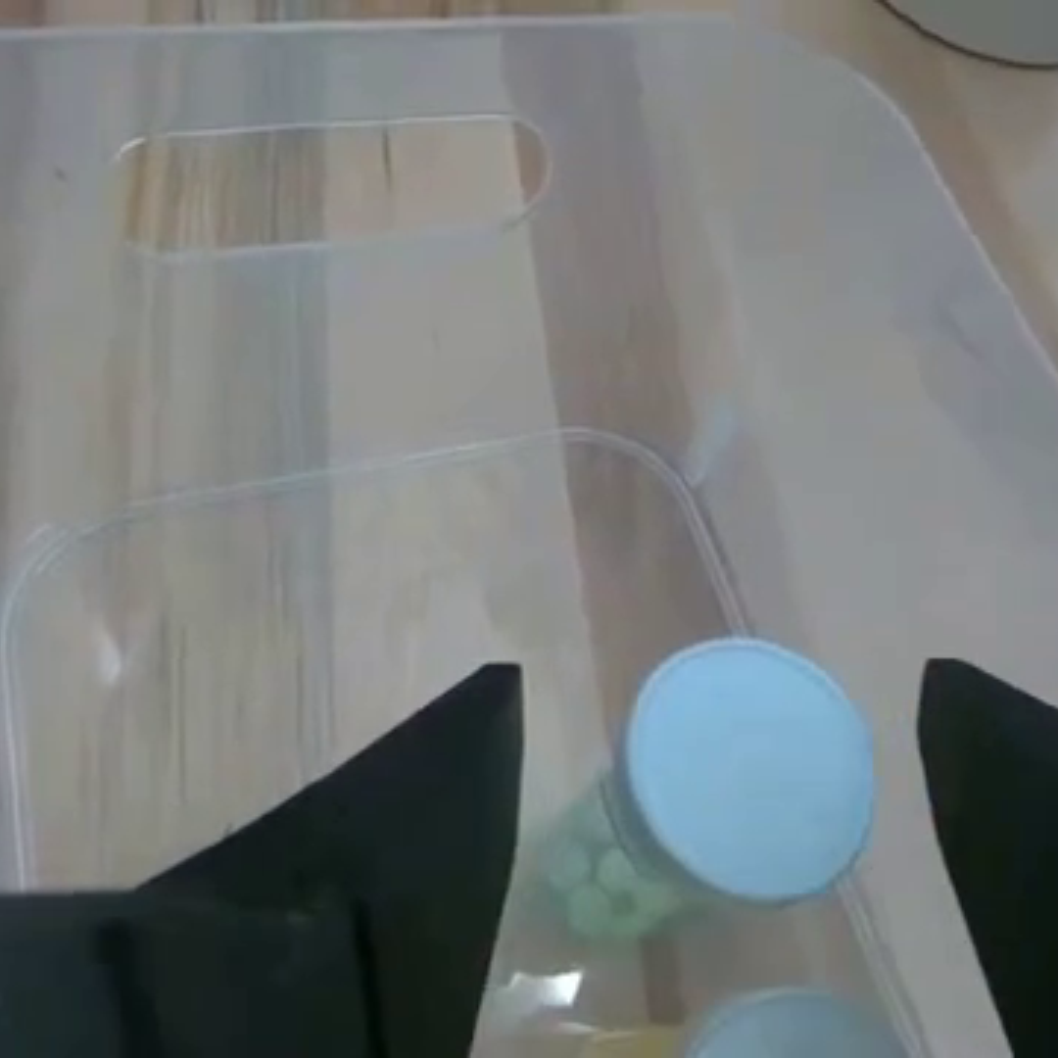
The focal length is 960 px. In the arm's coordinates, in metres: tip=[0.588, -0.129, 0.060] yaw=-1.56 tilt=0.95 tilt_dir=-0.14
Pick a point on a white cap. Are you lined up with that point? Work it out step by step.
White cap: pixel (750, 695)
Where the gripper would land, going straight down: (686, 696)
Gap right in the picture ≈ 0.003 m
Gap up in the picture ≈ -0.004 m
Picture right, in the arm's axes = (cos(yaw), sin(yaw)) = (cos(-1.56), sin(-1.56)) = (0.011, -1.000)
Picture up, in the arm's axes = (-sin(yaw), cos(yaw)) = (1.000, 0.011)
Move = gap right · picture right + gap up · picture up = 0.003 · (0.011, -1.000) + (-0.004) · (1.000, 0.011) = (-0.004, -0.003) m
Goal = tip + move = (0.588, -0.129) + (-0.004, -0.003) = (0.584, -0.132) m
Length of the move = √((-0.004)² + (-0.003)²) = 0.005 m
Lined up (within 0.02 m)? 0.005 < 0.02, so yes
